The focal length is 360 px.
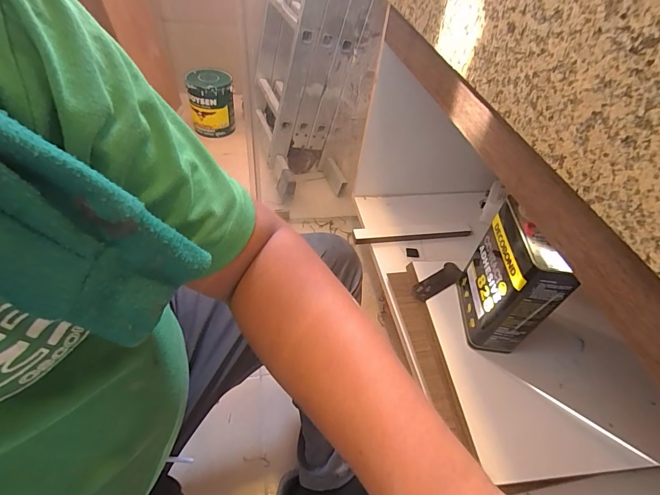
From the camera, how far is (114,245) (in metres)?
0.185

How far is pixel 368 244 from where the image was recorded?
0.903 m

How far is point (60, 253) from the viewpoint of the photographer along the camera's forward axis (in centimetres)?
16.3

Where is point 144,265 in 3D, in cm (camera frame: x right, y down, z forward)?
(-10.2, 1.0, 19.7)

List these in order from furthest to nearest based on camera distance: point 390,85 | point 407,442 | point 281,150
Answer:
point 281,150 → point 390,85 → point 407,442

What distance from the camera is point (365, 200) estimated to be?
103.4cm

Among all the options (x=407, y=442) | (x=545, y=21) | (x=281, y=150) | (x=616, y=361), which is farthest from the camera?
(x=281, y=150)

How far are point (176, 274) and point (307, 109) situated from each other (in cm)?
108.8

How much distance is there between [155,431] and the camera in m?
0.306

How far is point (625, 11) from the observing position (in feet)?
0.787

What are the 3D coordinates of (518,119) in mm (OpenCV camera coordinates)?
(180, -123, 342)

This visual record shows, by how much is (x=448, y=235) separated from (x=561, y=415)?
1.552 feet

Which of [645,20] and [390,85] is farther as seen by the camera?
[390,85]

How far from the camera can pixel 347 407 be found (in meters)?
0.215

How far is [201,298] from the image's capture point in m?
0.487

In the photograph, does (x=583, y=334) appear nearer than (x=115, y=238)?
No

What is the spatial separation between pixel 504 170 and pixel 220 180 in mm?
324

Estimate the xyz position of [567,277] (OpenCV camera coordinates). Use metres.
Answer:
(0.337, 0.043, 0.510)

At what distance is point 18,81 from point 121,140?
1.83 inches

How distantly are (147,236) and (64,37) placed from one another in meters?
0.103

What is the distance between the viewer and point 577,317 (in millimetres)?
753

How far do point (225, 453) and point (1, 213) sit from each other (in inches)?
27.13

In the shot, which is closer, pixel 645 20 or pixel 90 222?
pixel 90 222
